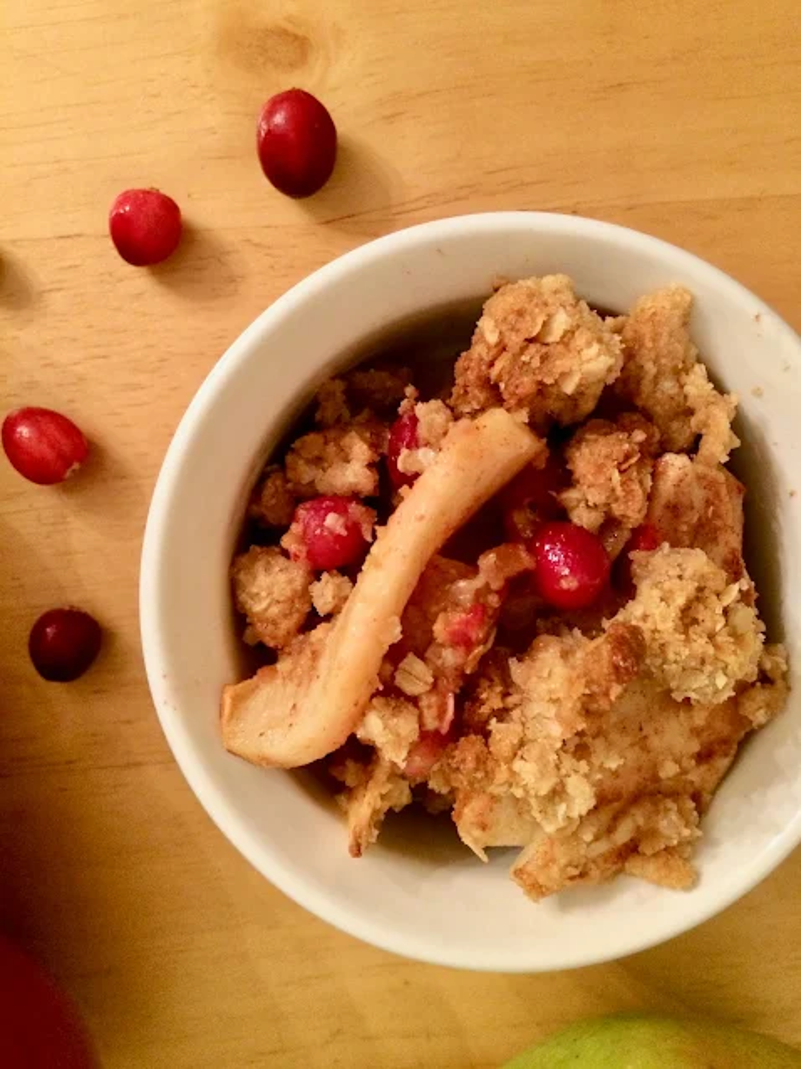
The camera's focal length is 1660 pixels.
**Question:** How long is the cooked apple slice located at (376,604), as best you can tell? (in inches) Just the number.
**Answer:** 2.3

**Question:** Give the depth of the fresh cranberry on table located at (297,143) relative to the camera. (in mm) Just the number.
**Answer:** 262

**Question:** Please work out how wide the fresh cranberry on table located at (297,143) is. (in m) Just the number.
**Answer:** 0.013

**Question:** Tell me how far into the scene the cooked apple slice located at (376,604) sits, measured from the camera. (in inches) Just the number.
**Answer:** 9.0

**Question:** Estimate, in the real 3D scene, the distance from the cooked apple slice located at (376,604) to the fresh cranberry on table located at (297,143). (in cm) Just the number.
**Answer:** 8.0

